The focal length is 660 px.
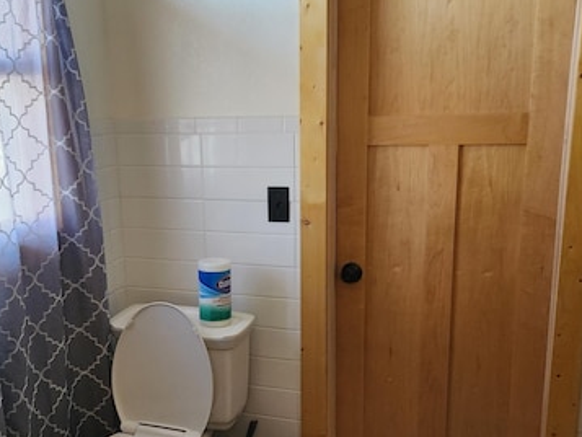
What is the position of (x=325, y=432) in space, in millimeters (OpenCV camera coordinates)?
(120, 750, 2276)

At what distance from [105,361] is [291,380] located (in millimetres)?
649

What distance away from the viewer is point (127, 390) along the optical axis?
2.15 meters

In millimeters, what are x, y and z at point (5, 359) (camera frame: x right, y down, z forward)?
(-802, 395, 1788)

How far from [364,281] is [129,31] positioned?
118cm

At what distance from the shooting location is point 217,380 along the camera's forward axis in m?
2.12

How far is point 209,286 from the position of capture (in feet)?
7.06

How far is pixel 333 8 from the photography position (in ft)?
7.00

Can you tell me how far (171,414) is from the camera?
2.12 meters

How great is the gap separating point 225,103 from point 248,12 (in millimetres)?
291

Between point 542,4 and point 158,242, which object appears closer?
point 542,4

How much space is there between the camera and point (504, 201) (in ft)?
6.96

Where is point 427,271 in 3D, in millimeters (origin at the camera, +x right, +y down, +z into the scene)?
(448, 178, 2216)

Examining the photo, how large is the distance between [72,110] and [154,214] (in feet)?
1.64

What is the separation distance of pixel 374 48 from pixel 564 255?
0.85 metres

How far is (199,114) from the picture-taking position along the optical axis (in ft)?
7.45

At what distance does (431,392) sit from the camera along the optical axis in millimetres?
2274

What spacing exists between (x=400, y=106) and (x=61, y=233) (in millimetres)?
1140

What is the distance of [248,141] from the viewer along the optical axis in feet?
7.31
